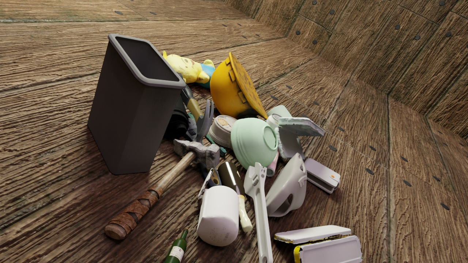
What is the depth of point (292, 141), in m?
0.93
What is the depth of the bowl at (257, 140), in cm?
88.4
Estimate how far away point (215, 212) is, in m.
0.63
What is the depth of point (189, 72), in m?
1.12
